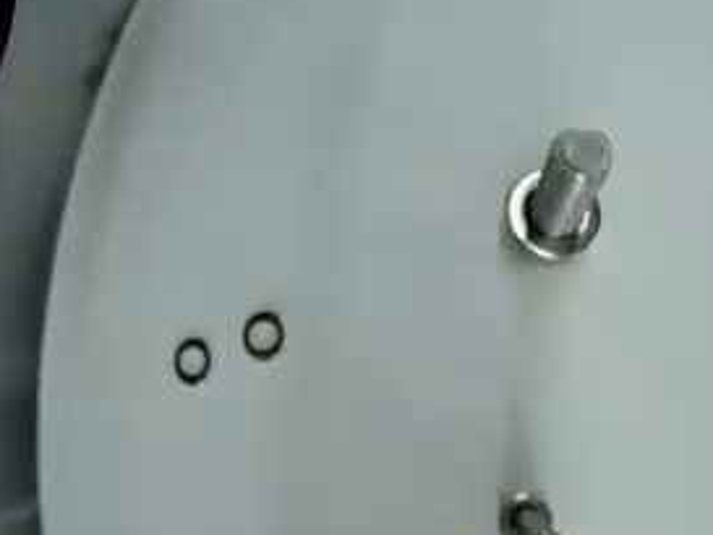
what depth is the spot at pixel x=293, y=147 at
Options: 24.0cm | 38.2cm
24.0cm
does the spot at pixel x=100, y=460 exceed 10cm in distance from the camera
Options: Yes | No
Yes
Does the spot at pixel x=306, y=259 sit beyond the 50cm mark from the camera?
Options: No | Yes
No
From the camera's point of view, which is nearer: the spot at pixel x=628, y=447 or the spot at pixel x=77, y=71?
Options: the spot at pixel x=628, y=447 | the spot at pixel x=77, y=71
the spot at pixel x=628, y=447
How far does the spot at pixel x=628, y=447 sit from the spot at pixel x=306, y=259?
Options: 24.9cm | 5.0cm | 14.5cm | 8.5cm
14.5cm
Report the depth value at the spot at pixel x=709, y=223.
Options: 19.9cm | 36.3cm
19.9cm
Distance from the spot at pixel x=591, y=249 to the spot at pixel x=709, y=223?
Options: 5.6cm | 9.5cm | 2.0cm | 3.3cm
5.6cm
